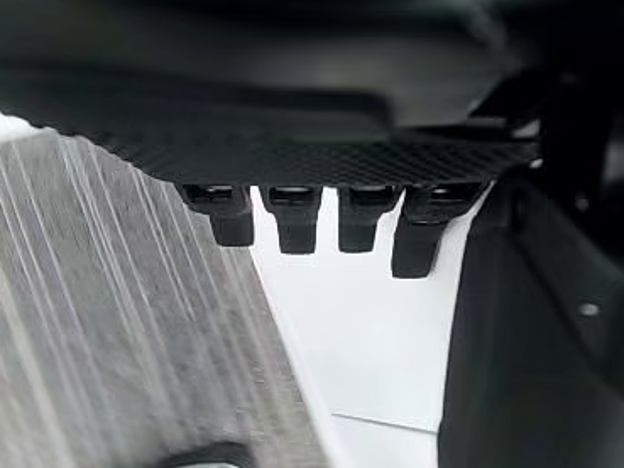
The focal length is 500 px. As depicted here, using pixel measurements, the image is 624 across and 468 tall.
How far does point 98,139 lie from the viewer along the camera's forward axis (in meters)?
0.067

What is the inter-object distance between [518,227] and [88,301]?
0.608 meters

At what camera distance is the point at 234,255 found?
2.069 feet

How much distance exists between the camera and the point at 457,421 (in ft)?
0.212

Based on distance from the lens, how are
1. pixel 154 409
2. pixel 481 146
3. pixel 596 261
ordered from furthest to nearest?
pixel 154 409 > pixel 481 146 > pixel 596 261

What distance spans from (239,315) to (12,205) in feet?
0.932

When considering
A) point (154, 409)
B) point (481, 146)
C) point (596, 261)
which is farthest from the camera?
point (154, 409)

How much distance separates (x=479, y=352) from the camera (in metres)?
0.059

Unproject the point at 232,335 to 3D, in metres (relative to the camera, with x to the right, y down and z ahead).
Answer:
(-0.095, 0.123, 0.606)

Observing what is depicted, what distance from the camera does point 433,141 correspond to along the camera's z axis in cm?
6.5

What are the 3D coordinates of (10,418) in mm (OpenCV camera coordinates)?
(-328, 201, 543)

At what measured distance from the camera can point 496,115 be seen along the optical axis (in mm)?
57

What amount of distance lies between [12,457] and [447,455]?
0.615 metres

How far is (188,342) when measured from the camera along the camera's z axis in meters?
0.595

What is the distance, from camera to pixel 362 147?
70 millimetres

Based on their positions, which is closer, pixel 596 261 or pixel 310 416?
pixel 596 261

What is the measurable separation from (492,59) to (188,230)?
60.4cm

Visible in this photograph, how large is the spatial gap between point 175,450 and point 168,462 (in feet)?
0.048

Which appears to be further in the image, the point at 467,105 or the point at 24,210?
the point at 24,210

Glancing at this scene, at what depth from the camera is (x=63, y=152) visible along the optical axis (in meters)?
0.628

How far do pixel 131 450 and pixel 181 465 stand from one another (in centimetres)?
5.9

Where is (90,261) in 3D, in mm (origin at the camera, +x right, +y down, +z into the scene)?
(-257, 33, 601)
